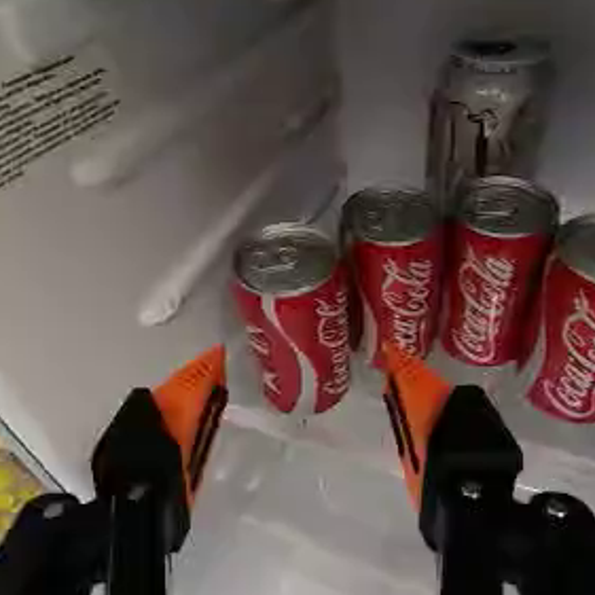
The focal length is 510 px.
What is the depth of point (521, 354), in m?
0.286
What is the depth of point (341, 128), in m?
0.448
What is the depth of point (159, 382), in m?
0.284
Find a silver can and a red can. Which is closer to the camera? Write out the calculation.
Silver can: at (488, 115), depth ~ 28.6 cm
Red can: at (293, 318), depth ~ 24.2 cm
Compare the depths: 24.2 < 28.6
Closer to the camera: red can
